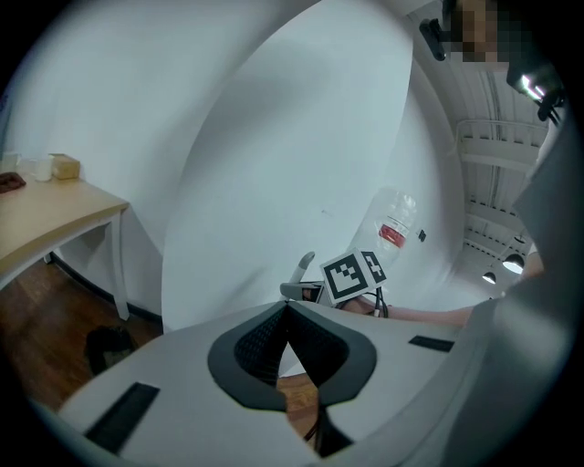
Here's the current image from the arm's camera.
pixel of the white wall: (273, 137)
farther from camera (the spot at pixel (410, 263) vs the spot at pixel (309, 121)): The spot at pixel (410, 263)
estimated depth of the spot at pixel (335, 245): 447 millimetres
